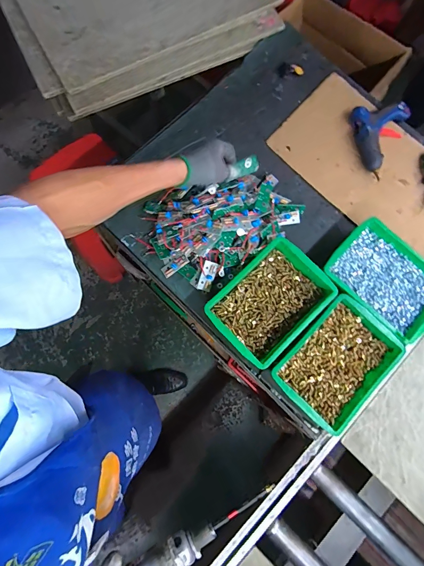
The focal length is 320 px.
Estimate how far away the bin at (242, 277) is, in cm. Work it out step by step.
Opposite edges: (228, 342), (311, 260)
Real size ≈ 25.7 cm
Size in the image = √((311 - 228)² + (342 - 260)²) = 117 px
Depth = focal length · real size / size in the image = 320 · 25.7 / 117 = 70.3 cm
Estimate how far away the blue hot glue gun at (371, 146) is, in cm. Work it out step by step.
Opposite edges: (378, 110), (378, 180)
Real size ≈ 18.0 cm
Size in the image = 180 - 110 = 70 px
Depth = focal length · real size / size in the image = 320 · 18.0 / 70 = 82.3 cm
